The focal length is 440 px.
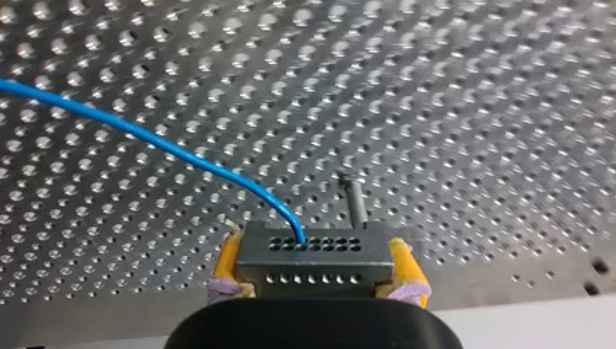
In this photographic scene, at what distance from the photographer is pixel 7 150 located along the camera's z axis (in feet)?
0.96

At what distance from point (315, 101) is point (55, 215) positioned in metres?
0.21

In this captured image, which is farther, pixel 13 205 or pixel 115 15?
pixel 13 205

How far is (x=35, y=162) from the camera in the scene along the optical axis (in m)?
0.30

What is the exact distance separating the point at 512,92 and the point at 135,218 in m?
0.28

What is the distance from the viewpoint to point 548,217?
1.125ft

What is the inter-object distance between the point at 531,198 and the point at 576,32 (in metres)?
0.12

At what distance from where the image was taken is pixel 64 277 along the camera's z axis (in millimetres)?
365

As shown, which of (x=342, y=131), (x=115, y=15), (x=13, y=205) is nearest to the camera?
(x=115, y=15)

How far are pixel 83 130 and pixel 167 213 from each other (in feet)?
0.27

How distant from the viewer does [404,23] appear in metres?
0.25

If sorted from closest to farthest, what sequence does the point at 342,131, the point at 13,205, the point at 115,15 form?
1. the point at 115,15
2. the point at 342,131
3. the point at 13,205

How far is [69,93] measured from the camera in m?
0.27

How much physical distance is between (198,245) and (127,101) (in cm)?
12.7

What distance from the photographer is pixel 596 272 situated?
382 millimetres

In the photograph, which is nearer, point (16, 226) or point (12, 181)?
point (12, 181)

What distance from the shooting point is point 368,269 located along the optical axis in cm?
13.5

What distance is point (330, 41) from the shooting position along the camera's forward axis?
0.26 meters

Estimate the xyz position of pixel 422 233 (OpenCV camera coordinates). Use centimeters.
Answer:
(8.9, 3.7, 34.9)

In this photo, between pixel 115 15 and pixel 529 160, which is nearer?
pixel 115 15

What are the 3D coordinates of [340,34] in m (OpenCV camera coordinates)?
(0.018, -0.088, 0.253)

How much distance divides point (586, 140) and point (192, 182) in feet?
0.90

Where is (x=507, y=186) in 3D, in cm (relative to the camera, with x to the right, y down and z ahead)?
(14.6, 0.0, 32.3)
